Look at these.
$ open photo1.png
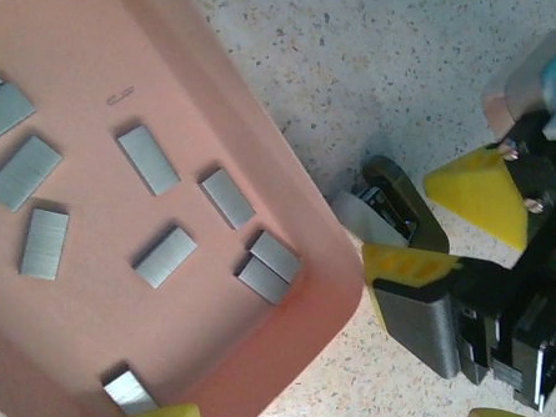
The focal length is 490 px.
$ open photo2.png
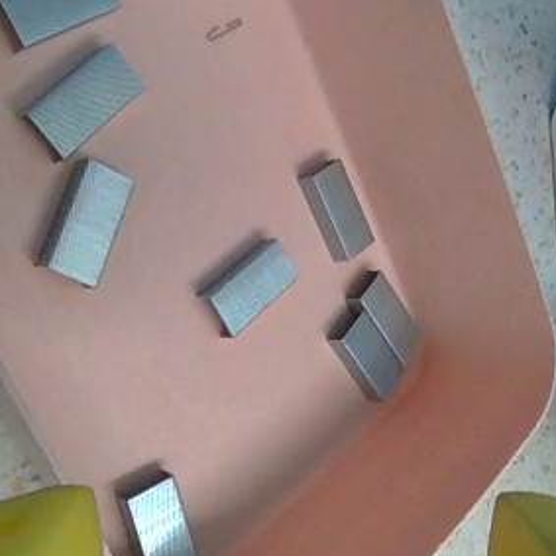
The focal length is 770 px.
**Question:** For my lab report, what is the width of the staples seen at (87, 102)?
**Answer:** Side to side, the width of the staples seen at (87, 102) is about 1.3 cm.

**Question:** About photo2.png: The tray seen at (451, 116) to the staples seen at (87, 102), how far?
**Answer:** distance from the tray seen at (451, 116) to the staples seen at (87, 102) is roughly 9.1 cm

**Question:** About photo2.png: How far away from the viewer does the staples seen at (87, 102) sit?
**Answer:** Seen from the camera, the staples seen at (87, 102) lies at a depth of 16.7 cm.

